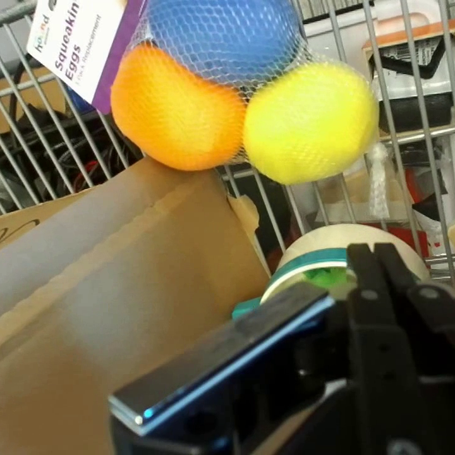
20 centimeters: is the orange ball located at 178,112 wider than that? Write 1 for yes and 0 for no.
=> 0
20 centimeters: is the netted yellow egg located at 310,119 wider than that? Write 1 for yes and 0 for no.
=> 0
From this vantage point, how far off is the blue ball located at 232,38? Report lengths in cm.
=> 23.3 centimeters
